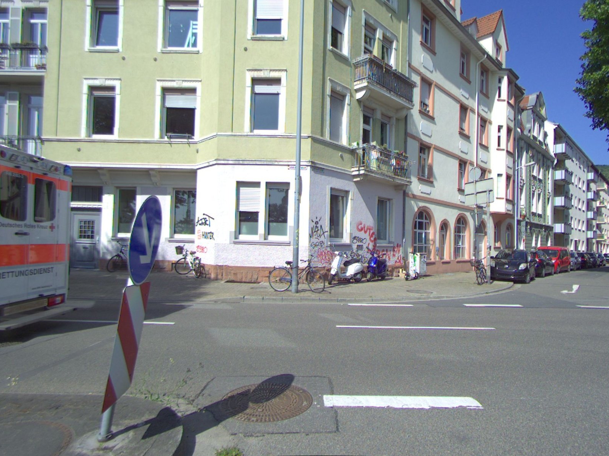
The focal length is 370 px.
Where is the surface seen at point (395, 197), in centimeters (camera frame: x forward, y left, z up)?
(1749, -429, 141)

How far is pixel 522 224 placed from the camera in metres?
32.1

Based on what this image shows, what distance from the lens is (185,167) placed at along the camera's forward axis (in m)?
15.2

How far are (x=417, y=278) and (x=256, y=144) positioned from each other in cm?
831

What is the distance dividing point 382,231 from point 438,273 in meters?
3.80

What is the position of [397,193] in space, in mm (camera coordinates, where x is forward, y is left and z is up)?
(17612, -4444, 1575)

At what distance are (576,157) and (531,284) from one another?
47.5m

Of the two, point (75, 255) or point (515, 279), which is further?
point (515, 279)

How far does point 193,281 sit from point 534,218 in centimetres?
3367

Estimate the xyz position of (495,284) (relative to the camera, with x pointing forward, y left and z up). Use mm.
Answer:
(13931, -7269, -2091)

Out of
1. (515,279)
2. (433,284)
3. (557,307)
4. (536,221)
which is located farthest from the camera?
(536,221)

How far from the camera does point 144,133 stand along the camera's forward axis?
15.0 meters

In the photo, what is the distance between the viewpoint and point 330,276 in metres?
13.3

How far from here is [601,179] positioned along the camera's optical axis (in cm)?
6998

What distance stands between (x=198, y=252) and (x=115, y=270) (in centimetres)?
1227

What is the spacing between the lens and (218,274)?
530 inches

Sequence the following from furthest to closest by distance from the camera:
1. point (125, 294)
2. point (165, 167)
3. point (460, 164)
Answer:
point (460, 164), point (165, 167), point (125, 294)

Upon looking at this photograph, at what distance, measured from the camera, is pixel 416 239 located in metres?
19.3

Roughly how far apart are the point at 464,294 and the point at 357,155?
22.6ft

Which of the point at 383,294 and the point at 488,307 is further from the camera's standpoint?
the point at 383,294

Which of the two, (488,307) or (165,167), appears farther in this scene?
(165,167)

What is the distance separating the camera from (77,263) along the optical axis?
5.23 m

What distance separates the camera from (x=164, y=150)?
1489 centimetres
